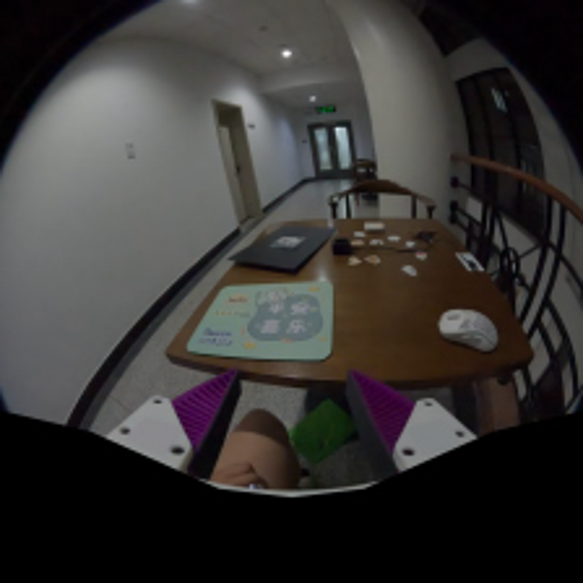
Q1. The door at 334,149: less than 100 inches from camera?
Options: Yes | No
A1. No

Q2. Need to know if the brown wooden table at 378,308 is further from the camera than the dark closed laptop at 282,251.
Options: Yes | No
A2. No

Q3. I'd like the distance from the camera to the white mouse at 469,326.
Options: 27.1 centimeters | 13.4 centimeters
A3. 27.1 centimeters

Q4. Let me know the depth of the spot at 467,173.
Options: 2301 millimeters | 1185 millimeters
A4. 1185 millimeters

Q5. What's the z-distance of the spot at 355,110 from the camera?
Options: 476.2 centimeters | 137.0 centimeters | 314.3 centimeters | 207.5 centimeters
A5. 476.2 centimeters

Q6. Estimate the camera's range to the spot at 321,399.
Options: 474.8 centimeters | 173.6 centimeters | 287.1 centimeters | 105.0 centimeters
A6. 105.0 centimeters

